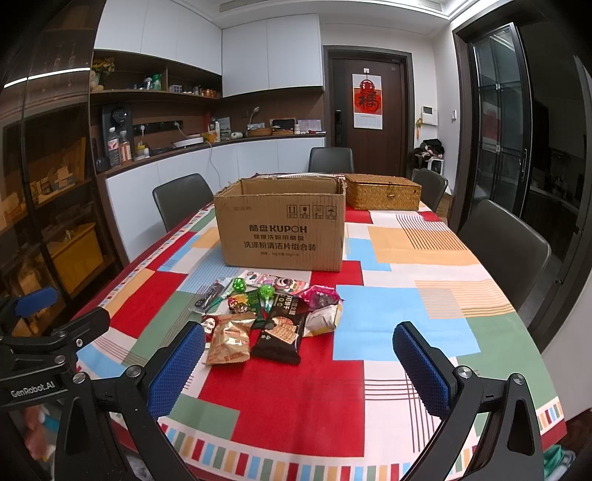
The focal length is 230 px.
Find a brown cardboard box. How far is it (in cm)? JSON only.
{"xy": [276, 222], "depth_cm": 38.2}
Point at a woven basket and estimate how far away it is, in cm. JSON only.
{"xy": [369, 192], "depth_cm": 69.1}
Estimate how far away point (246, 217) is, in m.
0.39
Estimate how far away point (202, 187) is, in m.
1.11
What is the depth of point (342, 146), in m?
2.35
